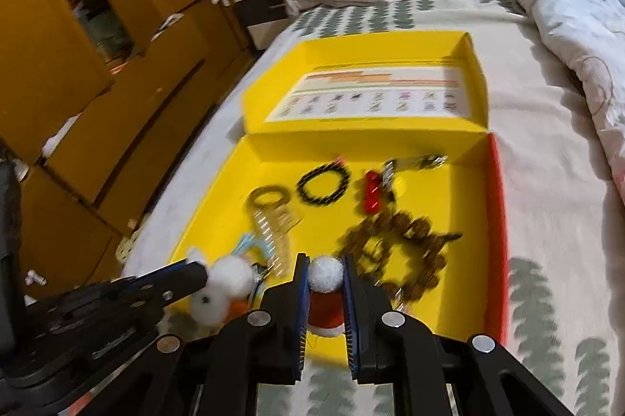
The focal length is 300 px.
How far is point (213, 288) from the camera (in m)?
0.19
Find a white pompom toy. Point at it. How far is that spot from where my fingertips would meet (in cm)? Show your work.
Where the fingertips would meet: at (326, 271), depth ≈ 12.9 cm
White pompom toy: at (325, 271), depth ≈ 10.5 cm
Forward = object depth - fingertip depth = 10.5 - 12.9 = -2.4 cm
Right of the fingertips ≈ -0.1 cm
Down from the fingertips ≈ -0.7 cm
Total distance = √(forward² + right² + down²) = √((-2.4)² + (-0.1)² + (-0.7)²) = 2.5 cm
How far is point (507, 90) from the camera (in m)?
0.37
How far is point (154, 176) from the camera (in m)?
1.02
